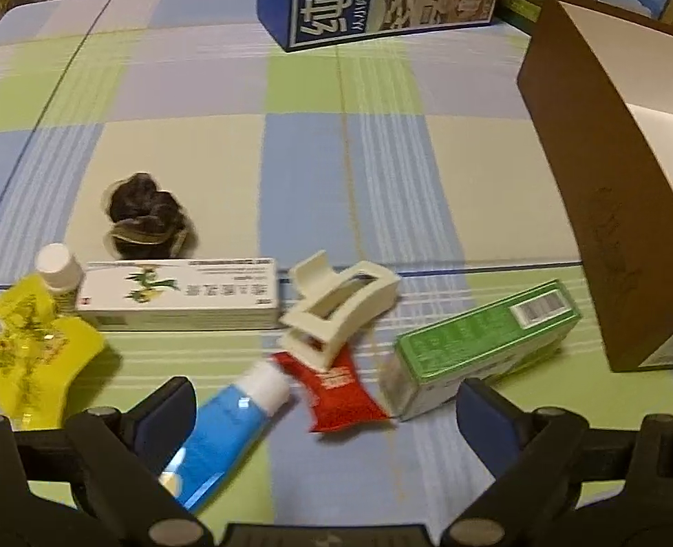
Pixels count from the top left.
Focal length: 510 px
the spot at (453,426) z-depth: 29.3 centimetres.
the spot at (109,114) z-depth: 42.0 centimetres.
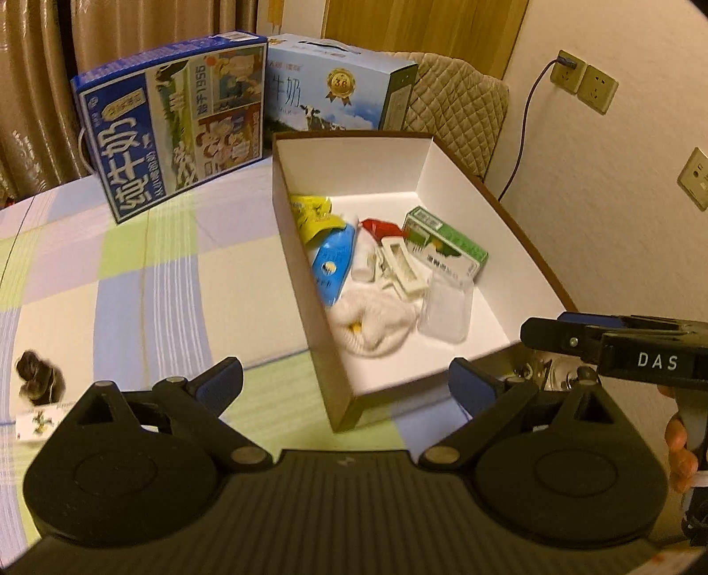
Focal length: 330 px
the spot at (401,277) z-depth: 38.9 centimetres.
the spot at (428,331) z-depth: 37.5 centimetres.
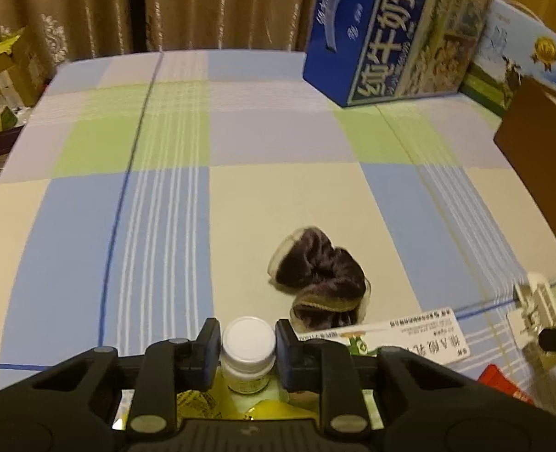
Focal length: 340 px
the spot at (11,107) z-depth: 65.2 centimetres.
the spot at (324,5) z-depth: 34.5 centimetres.
